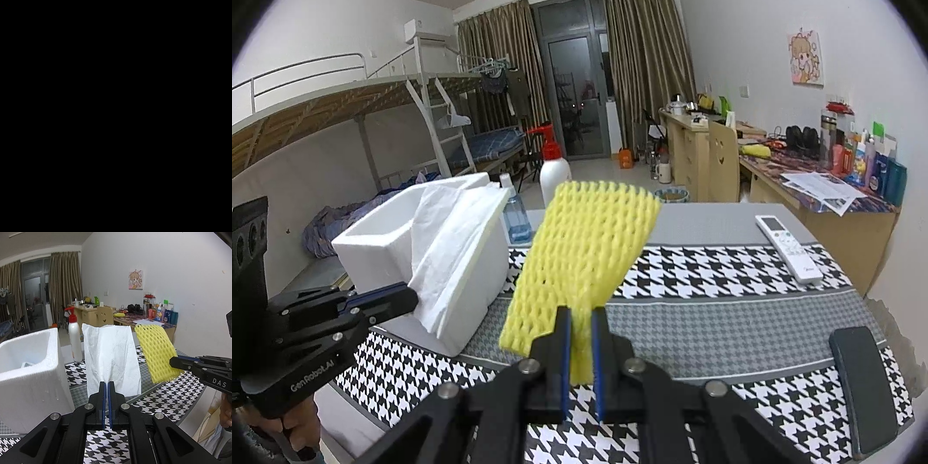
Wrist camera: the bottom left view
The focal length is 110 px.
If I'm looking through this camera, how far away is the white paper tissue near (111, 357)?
13.7 centimetres
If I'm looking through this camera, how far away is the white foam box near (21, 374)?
8.9 centimetres
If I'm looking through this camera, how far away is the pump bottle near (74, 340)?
34.5 centimetres
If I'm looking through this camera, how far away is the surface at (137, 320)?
103.4 centimetres
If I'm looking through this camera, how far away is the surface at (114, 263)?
161.5 centimetres
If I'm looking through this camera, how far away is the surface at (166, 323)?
106.1 centimetres
